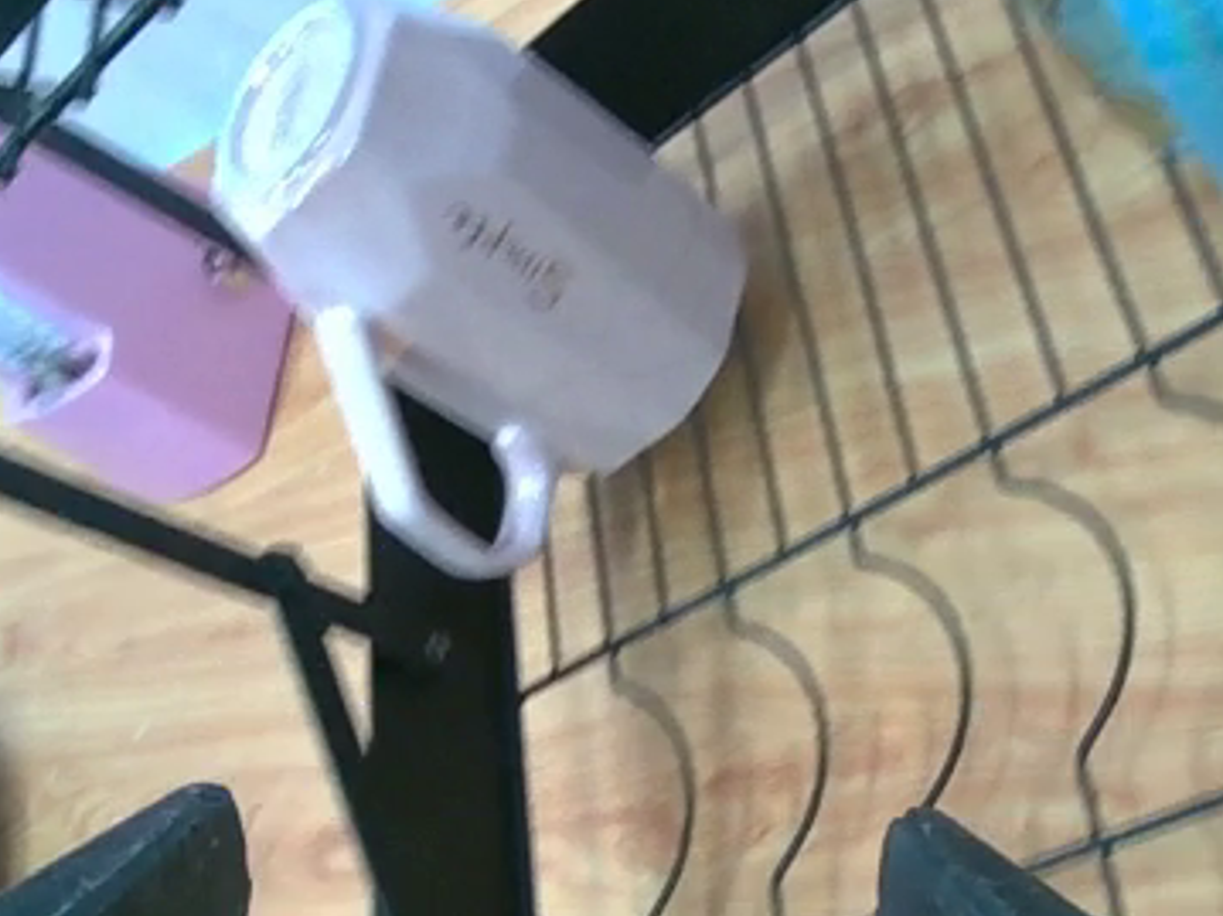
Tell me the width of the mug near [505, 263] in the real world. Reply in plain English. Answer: 8.8cm, roughly.
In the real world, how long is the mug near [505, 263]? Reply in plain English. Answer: Around 12.4cm, longest side.
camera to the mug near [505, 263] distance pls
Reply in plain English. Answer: Estimated at 32.2cm.
